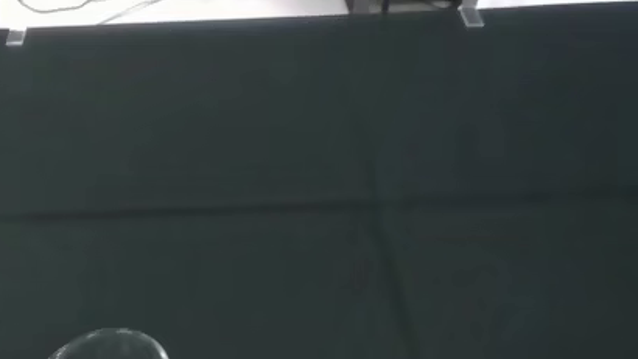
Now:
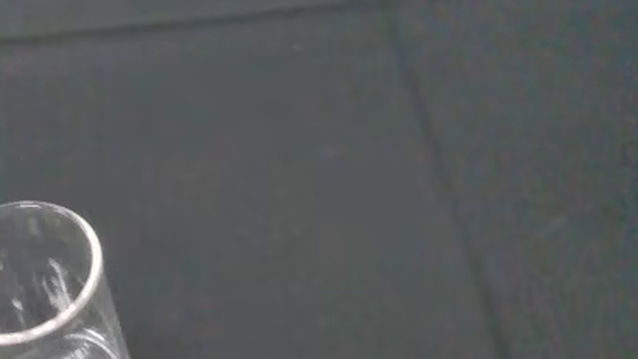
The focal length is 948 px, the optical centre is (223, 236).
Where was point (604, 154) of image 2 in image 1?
[526, 327]
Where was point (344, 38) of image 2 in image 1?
[339, 227]
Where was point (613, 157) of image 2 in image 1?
[532, 329]
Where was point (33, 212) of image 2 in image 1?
[126, 336]
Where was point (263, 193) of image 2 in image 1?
[274, 338]
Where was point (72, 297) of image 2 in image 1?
out of view
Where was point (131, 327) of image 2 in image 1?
out of view
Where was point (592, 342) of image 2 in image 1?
out of view
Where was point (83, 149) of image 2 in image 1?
[140, 297]
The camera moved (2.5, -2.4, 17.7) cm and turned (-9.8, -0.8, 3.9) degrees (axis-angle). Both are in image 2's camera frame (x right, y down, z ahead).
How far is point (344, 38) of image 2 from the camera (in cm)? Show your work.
Match in image 1: (339, 227)
Lens distortion: small
With the camera's turn undone = (339, 227) rotated by (9.8, 0.8, -3.9) degrees = (348, 54)
Disparity in y = 54 − 38 = 16 px
Pixels from centre = 54 − 236 = -182 px
Depth = (focal length × move down − pixels from centre × move ahead) / disparity = (948 × (-2.4) − (-182) × 17.7) / 16 = (-2275.2 − (-3221.4)) / 16 = 946.2 / 16 = 59.1 cm
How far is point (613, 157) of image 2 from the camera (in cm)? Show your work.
Match in image 1: (532, 329)
Lens distortion: small
With the camera's turn undone = (532, 329) rotated by (9.8, 0.8, -3.9) degrees = (547, 145)
Disparity in x = 547 − 613 = -66 px
Pixels from centre = 547 − 223 = 324 px
Depth = (focal length × move right − pixels from centre × move ahead) / disparity = (948 × 2.5 − 324 × 17.7) / (-66) = (2370 − 5734.8) / (-66) = -3364.8 / (-66) = 51.0 cm
